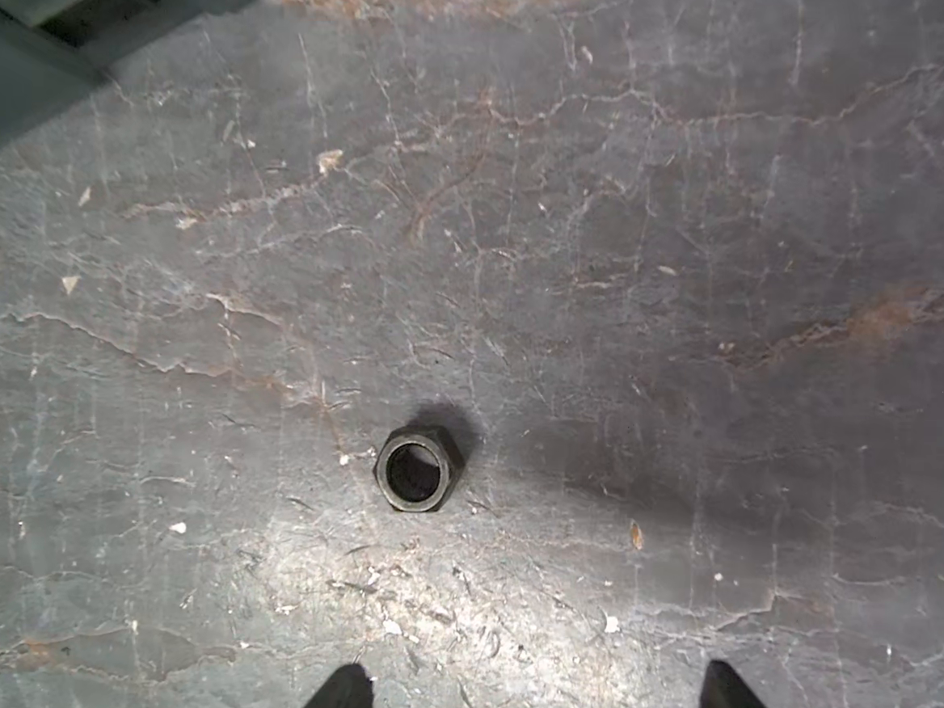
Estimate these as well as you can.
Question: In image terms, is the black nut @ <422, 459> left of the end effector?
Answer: Yes.

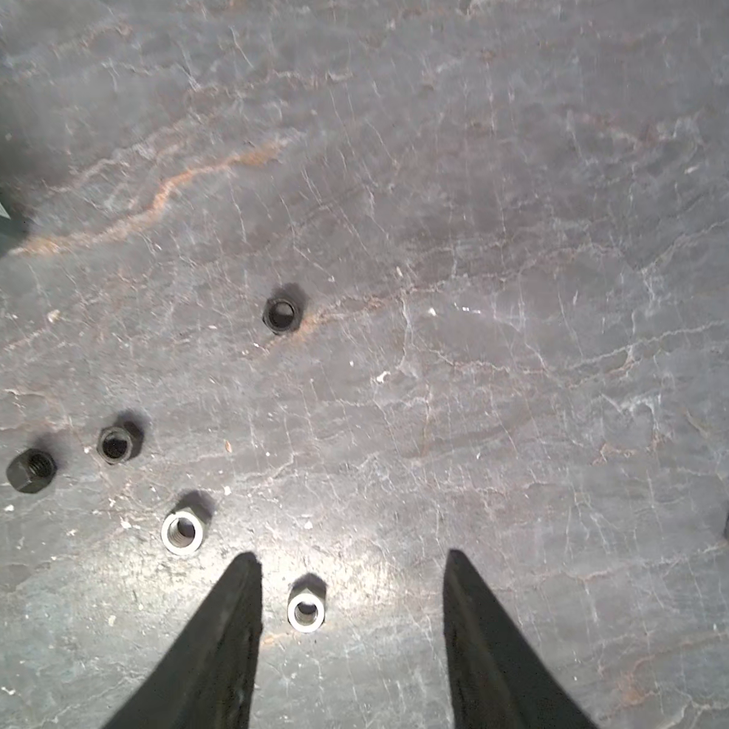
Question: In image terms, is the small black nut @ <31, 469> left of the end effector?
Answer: Yes.

